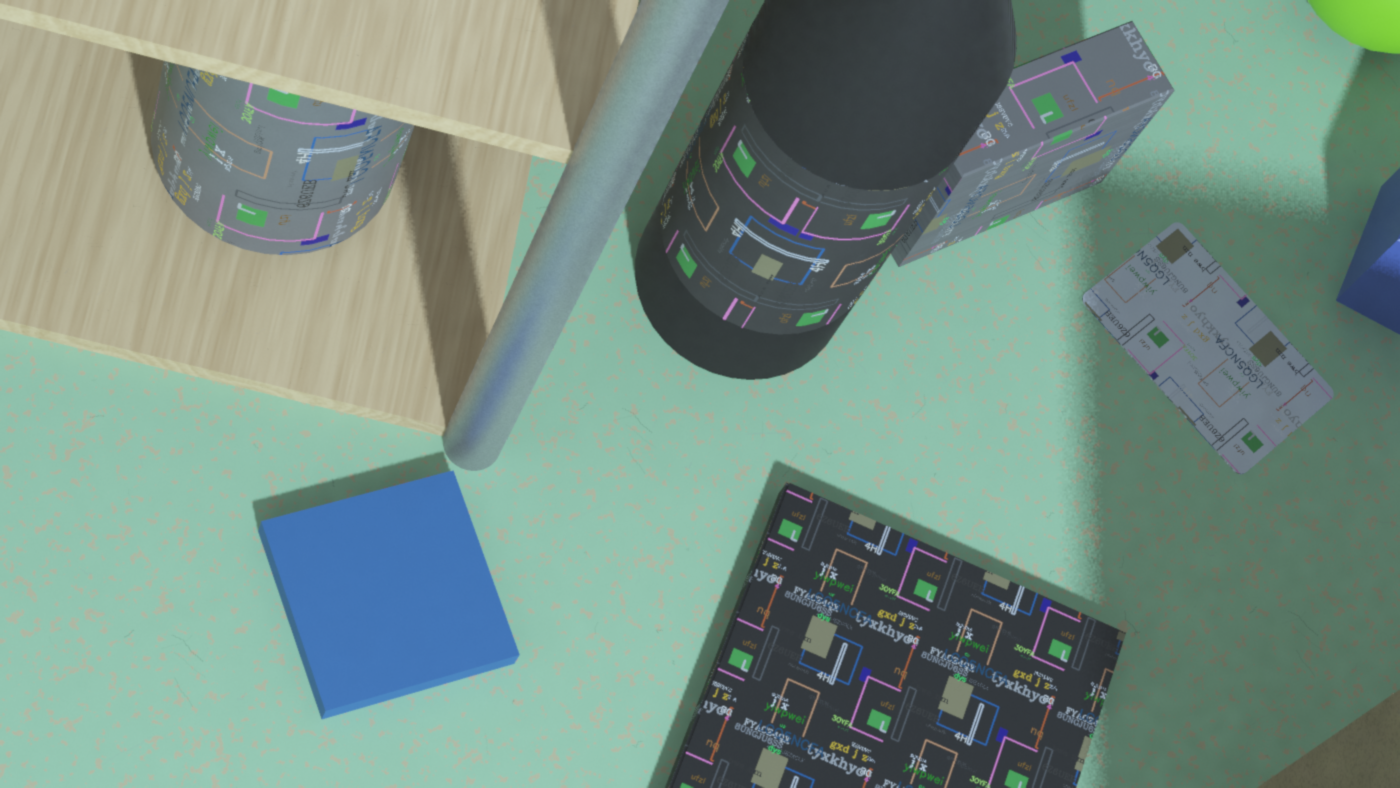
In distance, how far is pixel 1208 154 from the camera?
47.10 inches

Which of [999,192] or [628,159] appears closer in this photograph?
[628,159]

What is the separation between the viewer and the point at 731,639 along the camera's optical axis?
106.3 cm

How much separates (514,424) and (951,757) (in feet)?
0.597

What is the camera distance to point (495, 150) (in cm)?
111.6

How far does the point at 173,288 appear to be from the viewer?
106.7cm

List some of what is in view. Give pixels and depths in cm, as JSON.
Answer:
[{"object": "box", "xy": [1044, 138], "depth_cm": 109.3}, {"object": "tile", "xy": [387, 594], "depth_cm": 104.2}]

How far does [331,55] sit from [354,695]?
238 mm

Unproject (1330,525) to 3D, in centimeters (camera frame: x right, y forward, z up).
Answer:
(22.5, 114.8, -4.7)

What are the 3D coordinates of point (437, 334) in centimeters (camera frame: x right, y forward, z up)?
(-8.8, 108.4, 2.0)

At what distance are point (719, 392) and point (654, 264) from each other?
0.051m

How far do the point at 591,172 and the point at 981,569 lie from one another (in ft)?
0.909

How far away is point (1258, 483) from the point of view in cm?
114.8

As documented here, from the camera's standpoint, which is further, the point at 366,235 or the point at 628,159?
the point at 366,235

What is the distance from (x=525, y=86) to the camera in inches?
35.13

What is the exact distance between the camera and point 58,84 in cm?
108.5

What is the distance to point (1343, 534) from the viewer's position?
3.766 feet

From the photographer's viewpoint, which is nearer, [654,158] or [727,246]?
[727,246]
